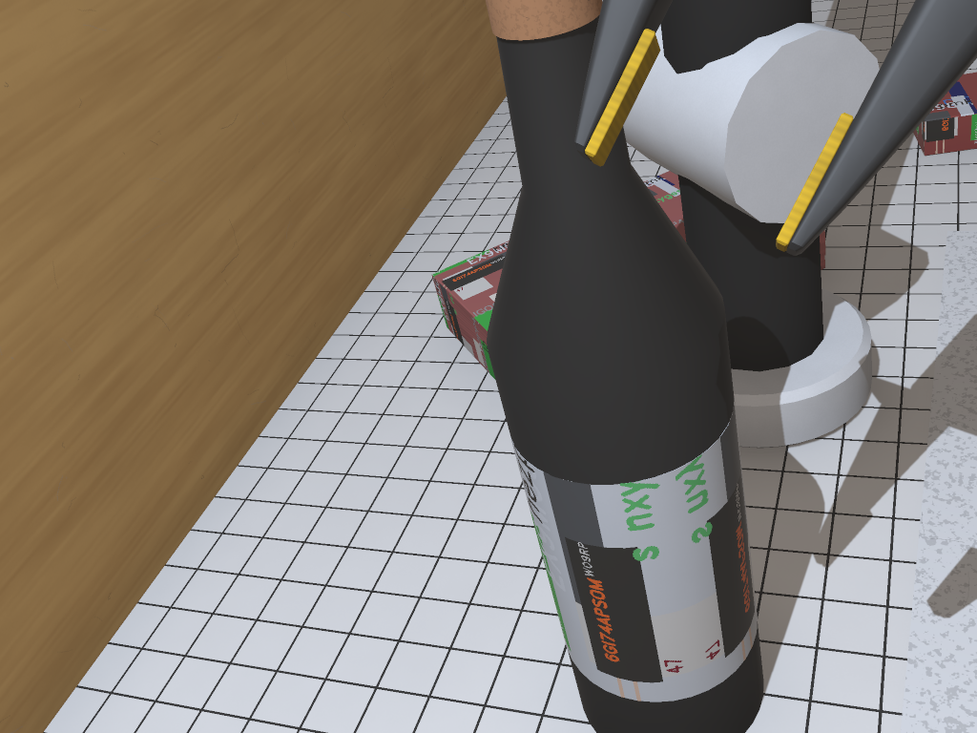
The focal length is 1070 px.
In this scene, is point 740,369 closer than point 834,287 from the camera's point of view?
Yes

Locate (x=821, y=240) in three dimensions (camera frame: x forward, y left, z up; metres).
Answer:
(0.650, -0.203, 0.077)

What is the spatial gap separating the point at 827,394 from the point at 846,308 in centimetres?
6.5

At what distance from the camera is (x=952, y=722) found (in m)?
0.40

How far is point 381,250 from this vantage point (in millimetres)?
786

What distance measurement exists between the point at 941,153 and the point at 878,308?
0.19m

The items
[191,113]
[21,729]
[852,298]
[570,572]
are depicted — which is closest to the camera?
[570,572]

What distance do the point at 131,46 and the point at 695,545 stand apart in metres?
0.38

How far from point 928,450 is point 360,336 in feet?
1.20

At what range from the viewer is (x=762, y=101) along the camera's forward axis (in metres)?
0.44

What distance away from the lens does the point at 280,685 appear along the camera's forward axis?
1.607ft

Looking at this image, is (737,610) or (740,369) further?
(740,369)

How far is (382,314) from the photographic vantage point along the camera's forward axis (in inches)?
28.89

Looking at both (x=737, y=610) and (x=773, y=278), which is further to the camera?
(x=773, y=278)

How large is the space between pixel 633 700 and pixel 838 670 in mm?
96

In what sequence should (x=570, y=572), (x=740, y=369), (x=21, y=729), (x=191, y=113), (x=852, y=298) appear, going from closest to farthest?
(x=570, y=572) → (x=21, y=729) → (x=740, y=369) → (x=191, y=113) → (x=852, y=298)

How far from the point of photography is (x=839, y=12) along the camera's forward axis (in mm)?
990

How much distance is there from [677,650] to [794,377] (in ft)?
0.66

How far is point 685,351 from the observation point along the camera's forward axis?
1.021 feet

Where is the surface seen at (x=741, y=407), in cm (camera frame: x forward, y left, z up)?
(52.9, -12.6, -2.0)

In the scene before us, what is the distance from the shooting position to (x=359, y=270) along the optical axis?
2.483 feet

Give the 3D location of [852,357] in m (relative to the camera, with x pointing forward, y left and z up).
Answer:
(0.534, -0.182, 0.005)

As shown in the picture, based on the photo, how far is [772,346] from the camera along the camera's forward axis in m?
0.53
